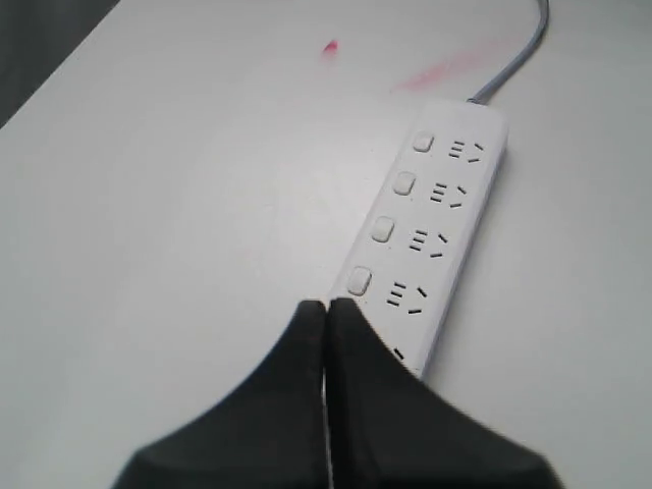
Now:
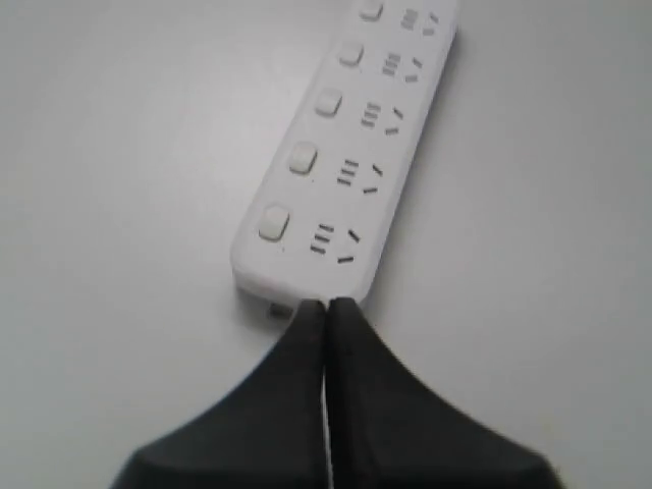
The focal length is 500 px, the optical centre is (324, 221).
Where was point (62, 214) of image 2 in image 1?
[182, 334]
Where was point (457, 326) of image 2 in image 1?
hidden
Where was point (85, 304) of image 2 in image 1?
[193, 409]
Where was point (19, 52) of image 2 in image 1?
[160, 201]
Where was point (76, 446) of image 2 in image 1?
out of view
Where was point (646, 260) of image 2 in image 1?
out of view
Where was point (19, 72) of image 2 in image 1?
[159, 217]
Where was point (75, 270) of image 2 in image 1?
[188, 381]
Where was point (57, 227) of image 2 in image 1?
[178, 344]
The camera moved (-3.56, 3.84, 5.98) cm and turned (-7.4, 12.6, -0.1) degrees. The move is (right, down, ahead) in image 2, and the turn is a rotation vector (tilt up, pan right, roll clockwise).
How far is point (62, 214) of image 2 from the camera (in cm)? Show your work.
Same point in image 1: (182, 334)
Lens distortion: small
With the camera's turn undone = (182, 334) rotated by (7.4, -12.6, 0.1) degrees = (58, 274)
Shift in y = 274 − 214 = 60 px
Pixels from centre = 274 − 221 = 53 px
Depth = (focal length × move down − pixels from centre × move ahead) / shift = (500 × 3.84 − 53 × 5.98) / 60 = (1920 − 316.94) / 60 = 1603.06 / 60 = 26.7 cm
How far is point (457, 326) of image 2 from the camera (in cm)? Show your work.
Same point in image 1: hidden, so can't triangulate
Depth ≈ 25.1 cm
